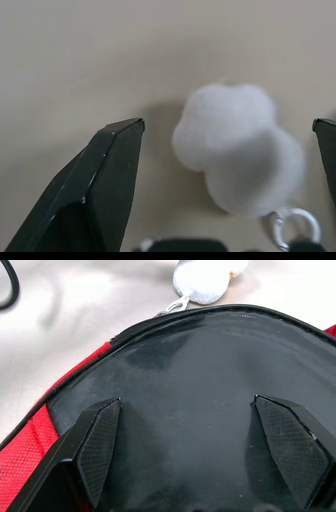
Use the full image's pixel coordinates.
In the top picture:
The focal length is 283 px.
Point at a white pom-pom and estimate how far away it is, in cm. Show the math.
Position in the image: (240, 146)
Endpoints: (193, 93), (286, 200)
Size in pixels = √((286 - 193)² + (200 - 93)²) = 142 px
True size ≈ 6.1 cm
Distance from the camera = focal length × true size / size in pixels = 283 × 6.1 / 142 = 12.2 cm
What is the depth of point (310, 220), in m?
0.131
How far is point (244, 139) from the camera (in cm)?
11.8
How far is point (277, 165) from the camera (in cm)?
11.6
